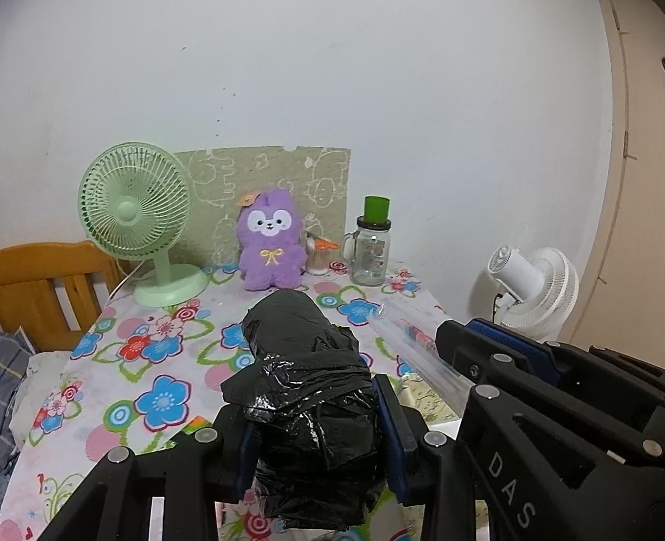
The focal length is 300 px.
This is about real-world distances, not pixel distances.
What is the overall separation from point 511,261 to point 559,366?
69.3 cm

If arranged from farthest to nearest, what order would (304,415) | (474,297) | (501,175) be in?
(474,297), (501,175), (304,415)

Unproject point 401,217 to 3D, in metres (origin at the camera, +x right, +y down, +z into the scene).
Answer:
(0.176, -0.137, 0.748)

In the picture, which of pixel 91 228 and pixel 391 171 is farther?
pixel 391 171

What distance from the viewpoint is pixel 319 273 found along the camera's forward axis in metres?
0.683

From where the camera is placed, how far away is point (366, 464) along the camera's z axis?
0.078 metres

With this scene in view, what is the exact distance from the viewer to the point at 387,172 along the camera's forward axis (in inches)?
27.33

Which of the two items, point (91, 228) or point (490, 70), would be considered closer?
point (91, 228)

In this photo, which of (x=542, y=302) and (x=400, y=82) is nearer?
(x=400, y=82)

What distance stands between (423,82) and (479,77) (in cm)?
18.1

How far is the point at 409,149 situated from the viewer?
0.678m

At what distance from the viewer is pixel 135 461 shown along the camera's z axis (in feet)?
0.184

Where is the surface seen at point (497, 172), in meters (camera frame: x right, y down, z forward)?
(0.470, -0.290, 0.738)

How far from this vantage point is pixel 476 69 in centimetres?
60.2

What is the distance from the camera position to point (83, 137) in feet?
1.585

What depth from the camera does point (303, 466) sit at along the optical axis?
0.250 ft

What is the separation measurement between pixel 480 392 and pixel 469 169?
798mm

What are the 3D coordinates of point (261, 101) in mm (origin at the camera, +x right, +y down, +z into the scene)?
(-149, -374, 570)

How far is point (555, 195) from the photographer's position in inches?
31.47

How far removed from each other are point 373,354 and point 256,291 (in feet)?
0.908

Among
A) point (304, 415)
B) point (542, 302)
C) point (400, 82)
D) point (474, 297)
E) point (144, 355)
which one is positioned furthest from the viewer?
point (474, 297)

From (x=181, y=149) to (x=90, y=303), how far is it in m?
0.484

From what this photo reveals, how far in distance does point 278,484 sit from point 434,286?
2.761 feet
